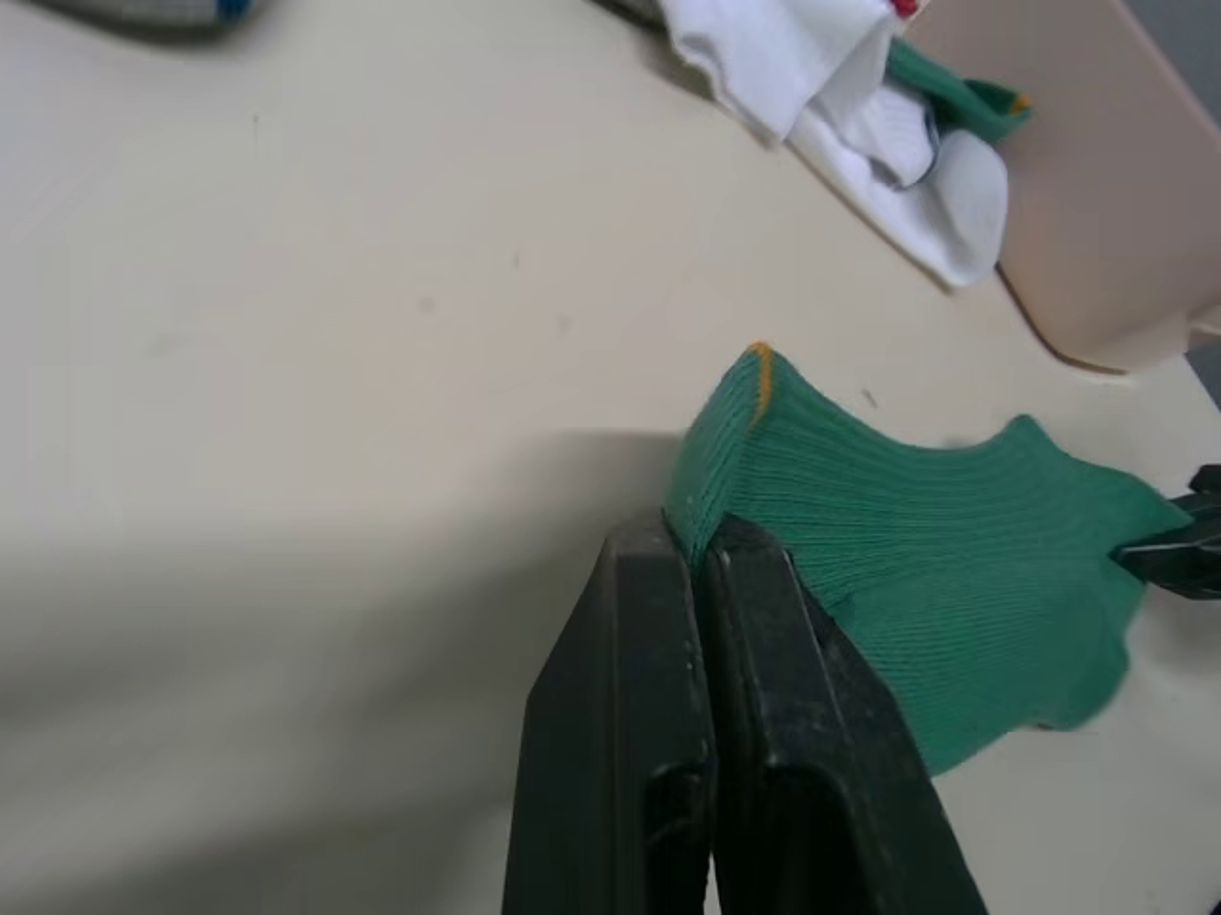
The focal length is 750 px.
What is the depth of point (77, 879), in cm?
8.1
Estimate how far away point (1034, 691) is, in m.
0.179
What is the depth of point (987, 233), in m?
0.317
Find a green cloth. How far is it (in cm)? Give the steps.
Pixel: (989, 109)
Opposite edges: (939, 126), (960, 79)
Span in pixels = √((960 − 939)² + (126 − 79)²) = 51 px
True span ≈ 2.1 cm
Distance from the camera = focal length × true span / span in pixels = 750 × 2.1 / 51 = 30.9 cm
